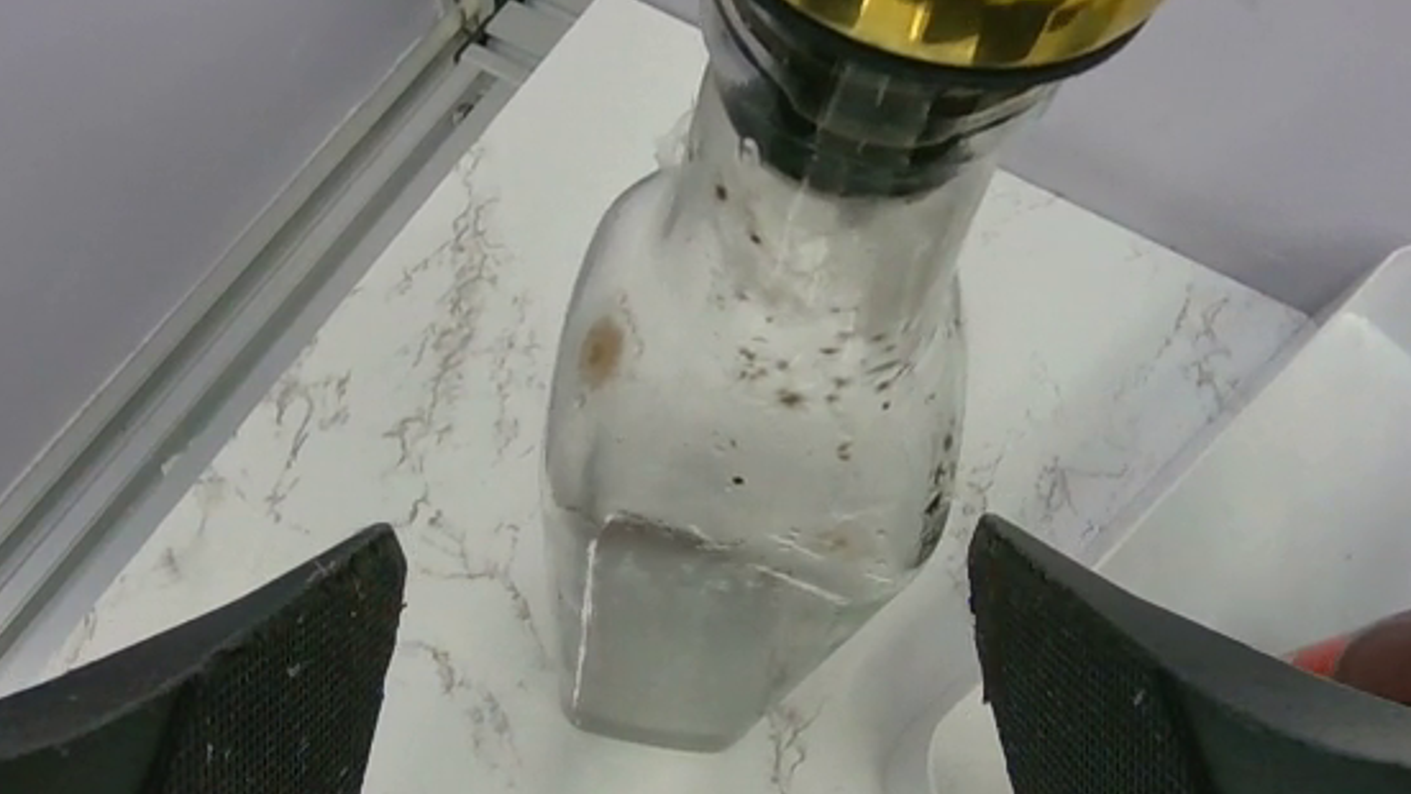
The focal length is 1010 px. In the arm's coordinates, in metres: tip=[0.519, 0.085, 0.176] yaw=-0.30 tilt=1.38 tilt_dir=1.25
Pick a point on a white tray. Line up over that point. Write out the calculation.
White tray: at (1348, 493)
Going straight down, the gripper lands at: (681, 544)
Error right in the picture ≈ 0.245 m
Error up in the picture ≈ 0.085 m
Picture right, in the arm's axes = (cos(yaw), sin(yaw)) = (cos(-0.30), sin(-0.30)) = (0.955, -0.296)
Picture up, in the arm's axes = (-sin(yaw), cos(yaw)) = (0.296, 0.955)
Move = error right × picture right + error up × picture up = 0.245 × (0.955, -0.296) + 0.085 × (0.296, 0.955) = (0.259, 0.009) m
Goal = tip + move = (0.519, 0.085) + (0.259, 0.009) = (0.778, 0.094) m
Length of the move = √(0.259² + 0.009²) = 0.259 m
Lined up already (within 0.02 m)? 0.259 ≥ 0.02, so no
